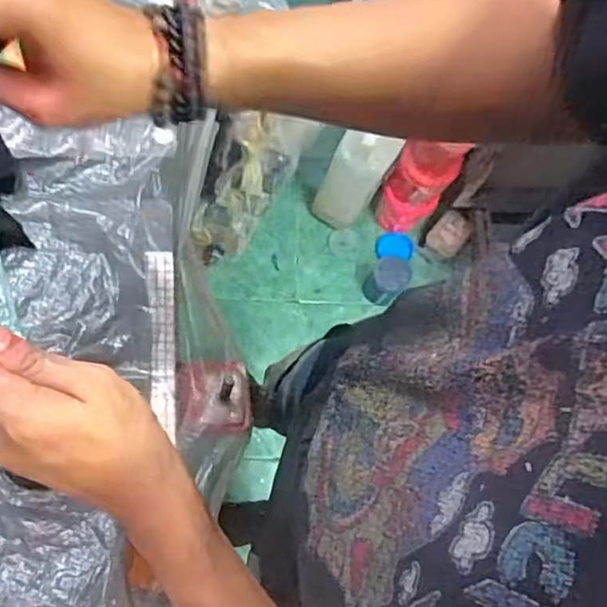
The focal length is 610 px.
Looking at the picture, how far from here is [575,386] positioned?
0.24 metres

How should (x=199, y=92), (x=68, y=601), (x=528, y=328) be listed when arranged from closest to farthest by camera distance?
(x=528, y=328)
(x=199, y=92)
(x=68, y=601)

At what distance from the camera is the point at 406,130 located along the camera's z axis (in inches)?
17.32

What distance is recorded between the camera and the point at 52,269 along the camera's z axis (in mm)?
648

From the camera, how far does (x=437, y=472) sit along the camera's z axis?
0.938 feet

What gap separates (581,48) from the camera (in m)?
0.39

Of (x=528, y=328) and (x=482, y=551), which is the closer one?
(x=482, y=551)

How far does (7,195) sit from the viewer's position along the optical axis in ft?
2.20

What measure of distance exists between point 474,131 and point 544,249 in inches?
6.66

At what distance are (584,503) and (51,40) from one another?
315 mm

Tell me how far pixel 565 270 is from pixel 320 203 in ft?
4.65

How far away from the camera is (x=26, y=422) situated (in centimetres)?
26.3

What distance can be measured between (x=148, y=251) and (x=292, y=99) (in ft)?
1.05

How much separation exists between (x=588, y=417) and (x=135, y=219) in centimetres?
54.1

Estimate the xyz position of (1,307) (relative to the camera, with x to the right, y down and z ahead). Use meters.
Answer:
(-0.157, 0.001, 0.301)

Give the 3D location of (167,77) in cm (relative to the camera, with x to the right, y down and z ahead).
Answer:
(-7.9, -12.3, 36.1)

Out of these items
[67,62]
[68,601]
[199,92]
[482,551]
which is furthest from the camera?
[68,601]

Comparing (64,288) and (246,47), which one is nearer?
(246,47)

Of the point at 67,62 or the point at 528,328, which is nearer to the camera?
the point at 528,328

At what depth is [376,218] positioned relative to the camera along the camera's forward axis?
171.4 centimetres

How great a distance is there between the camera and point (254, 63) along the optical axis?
37.7cm

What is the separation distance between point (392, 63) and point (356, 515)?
0.26 metres

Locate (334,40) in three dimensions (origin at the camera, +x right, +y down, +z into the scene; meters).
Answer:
(0.012, -0.145, 0.393)
